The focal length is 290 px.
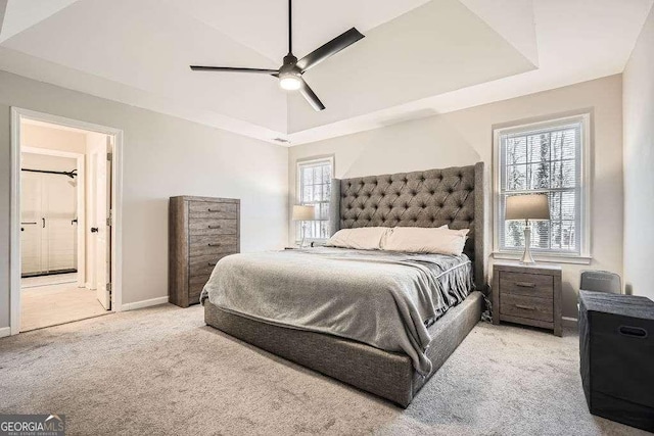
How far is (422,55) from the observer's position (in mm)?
2916

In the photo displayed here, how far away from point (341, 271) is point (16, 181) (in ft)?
10.0

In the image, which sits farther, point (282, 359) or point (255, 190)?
point (255, 190)

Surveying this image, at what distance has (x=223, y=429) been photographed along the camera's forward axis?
1403 mm

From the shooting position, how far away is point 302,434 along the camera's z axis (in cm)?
137

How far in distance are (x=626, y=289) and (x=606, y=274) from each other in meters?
0.17

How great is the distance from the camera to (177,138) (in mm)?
3768

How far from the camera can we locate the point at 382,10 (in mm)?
2588

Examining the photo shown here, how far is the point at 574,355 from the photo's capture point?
2.16 metres

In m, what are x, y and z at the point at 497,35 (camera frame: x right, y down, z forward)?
(1.45, -1.56, 2.51)

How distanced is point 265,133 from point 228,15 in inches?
69.6

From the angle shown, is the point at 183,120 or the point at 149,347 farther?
the point at 183,120

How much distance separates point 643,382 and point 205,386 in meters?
2.28

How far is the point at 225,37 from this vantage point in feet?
9.95

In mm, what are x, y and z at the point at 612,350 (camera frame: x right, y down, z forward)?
(1424, 662, 1470)

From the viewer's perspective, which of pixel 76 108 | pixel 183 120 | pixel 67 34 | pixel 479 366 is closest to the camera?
pixel 479 366

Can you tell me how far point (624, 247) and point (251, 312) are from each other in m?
3.17

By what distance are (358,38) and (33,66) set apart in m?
2.73

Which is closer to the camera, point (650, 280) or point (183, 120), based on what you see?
point (650, 280)

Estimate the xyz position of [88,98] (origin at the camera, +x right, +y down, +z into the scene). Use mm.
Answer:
(-2470, -1238, 3053)

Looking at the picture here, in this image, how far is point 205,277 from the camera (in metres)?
3.63

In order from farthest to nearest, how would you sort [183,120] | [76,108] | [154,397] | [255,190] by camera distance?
[255,190] → [183,120] → [76,108] → [154,397]

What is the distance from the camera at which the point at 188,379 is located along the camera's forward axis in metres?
1.85
